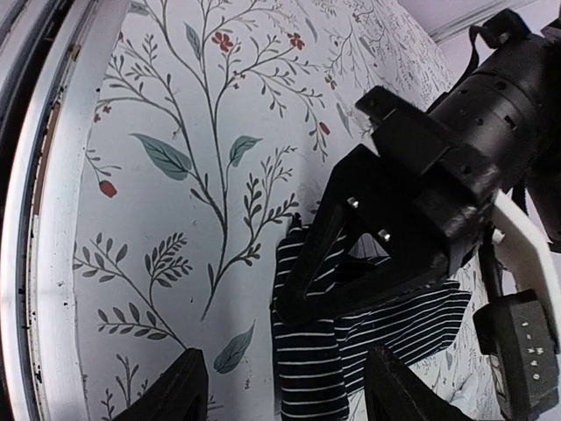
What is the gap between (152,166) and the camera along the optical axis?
0.13 meters

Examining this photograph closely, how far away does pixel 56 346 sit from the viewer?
8.5 cm

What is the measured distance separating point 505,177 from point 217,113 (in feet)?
0.48

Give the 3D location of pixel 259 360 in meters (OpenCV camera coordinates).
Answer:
(-0.011, 0.079, 0.140)

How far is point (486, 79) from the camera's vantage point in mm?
110

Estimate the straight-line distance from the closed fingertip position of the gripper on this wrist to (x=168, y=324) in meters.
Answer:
0.06

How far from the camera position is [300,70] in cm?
21.3

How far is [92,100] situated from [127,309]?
0.10 metres

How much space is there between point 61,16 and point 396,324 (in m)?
0.31

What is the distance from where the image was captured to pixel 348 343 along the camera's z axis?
17.1 centimetres

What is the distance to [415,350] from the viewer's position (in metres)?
0.20

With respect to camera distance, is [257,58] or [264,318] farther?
[257,58]

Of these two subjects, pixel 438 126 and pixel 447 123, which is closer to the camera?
pixel 438 126

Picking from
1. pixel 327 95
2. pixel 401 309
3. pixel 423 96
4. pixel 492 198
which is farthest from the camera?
pixel 423 96

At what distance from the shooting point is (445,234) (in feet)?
0.28

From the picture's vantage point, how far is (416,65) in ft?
1.40

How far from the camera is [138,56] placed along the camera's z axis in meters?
0.13

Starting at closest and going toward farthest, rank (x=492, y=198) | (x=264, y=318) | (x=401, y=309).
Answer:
(x=492, y=198), (x=264, y=318), (x=401, y=309)

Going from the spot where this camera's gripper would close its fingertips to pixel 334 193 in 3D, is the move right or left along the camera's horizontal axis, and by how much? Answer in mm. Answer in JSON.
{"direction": "right", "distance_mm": 23}

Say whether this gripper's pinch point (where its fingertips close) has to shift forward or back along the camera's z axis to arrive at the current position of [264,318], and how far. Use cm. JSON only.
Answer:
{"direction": "forward", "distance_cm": 5.5}

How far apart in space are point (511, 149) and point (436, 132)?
0.05 metres

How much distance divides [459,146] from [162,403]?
0.377 feet

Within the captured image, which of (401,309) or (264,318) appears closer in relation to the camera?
(264,318)

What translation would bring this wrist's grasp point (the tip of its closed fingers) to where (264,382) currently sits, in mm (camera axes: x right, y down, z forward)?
(-11, 39, 45)

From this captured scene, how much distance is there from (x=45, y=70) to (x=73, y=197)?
76mm

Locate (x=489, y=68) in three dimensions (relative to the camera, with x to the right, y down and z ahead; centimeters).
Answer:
(10.3, -6.9, 11.2)

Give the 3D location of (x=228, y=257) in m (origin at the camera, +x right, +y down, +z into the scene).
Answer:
(-0.026, 0.024, 0.144)
